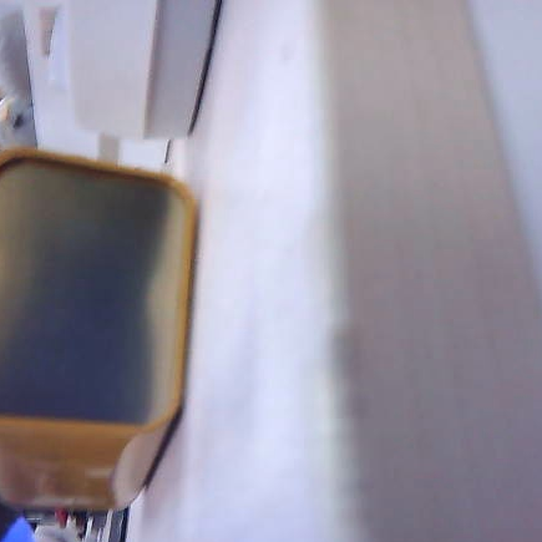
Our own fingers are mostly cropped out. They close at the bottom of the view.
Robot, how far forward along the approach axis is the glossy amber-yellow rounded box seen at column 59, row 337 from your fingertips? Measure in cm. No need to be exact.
Roughly 6 centimeters.
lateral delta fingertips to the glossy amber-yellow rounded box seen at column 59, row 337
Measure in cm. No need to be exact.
Left: 6 centimeters.
